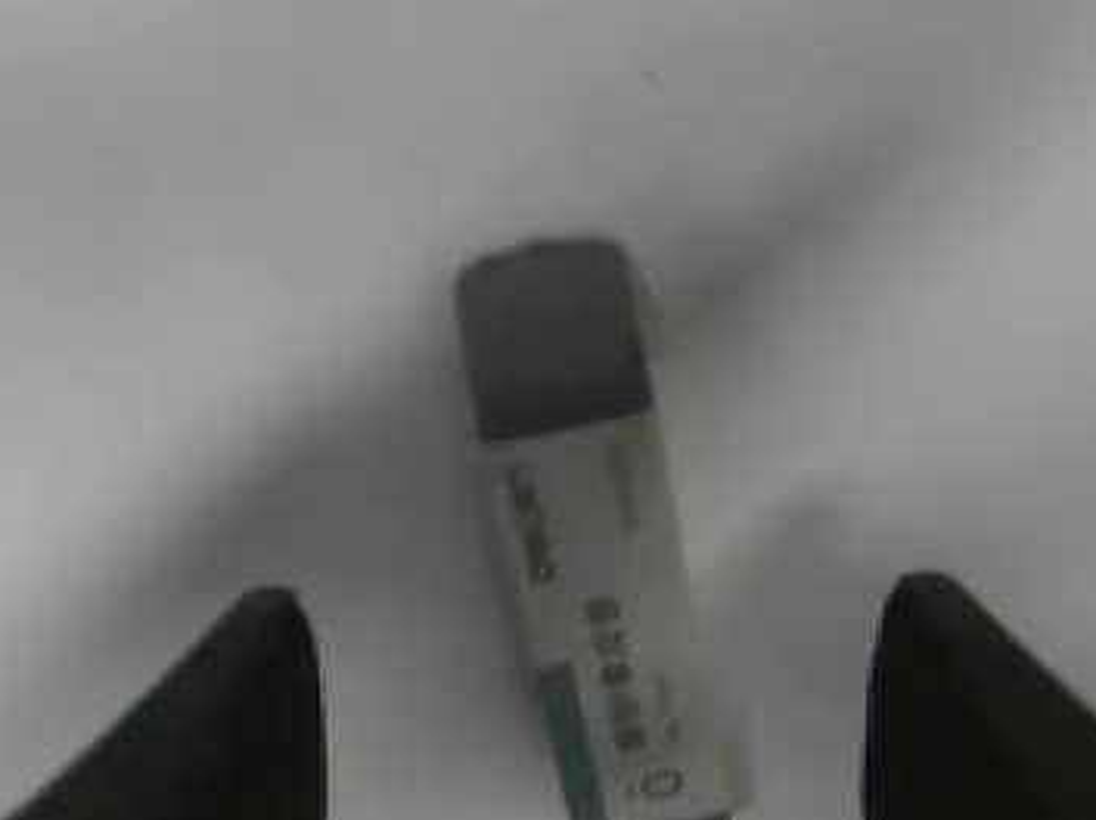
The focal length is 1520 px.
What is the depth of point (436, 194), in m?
0.128
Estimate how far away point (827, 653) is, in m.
0.151
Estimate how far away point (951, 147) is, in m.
0.130
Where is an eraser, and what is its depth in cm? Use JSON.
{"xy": [575, 473], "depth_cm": 12.9}
